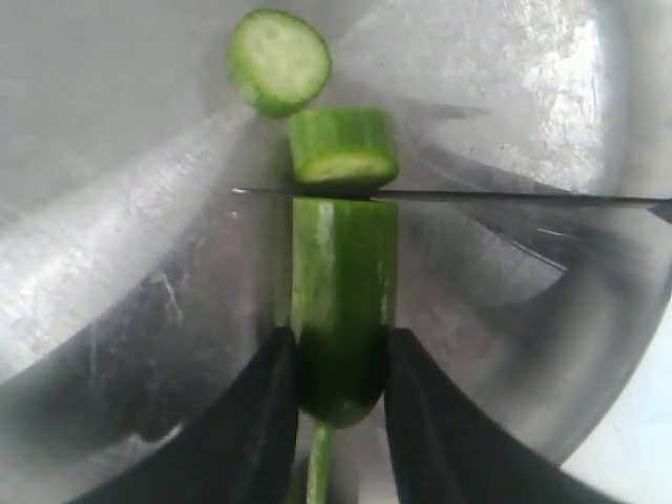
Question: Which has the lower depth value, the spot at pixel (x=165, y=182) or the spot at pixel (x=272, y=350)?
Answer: the spot at pixel (x=272, y=350)

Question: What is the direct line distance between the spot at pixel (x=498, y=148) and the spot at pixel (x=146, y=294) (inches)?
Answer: roughly 4.1 inches

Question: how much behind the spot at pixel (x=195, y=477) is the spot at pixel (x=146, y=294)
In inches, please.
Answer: roughly 2.2 inches

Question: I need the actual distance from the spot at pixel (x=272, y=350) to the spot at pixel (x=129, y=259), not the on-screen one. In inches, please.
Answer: roughly 1.7 inches

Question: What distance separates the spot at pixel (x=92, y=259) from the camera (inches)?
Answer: roughly 4.7 inches

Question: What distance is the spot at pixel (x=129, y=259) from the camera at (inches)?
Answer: roughly 4.8 inches

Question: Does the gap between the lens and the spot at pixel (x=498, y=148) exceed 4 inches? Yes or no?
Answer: yes

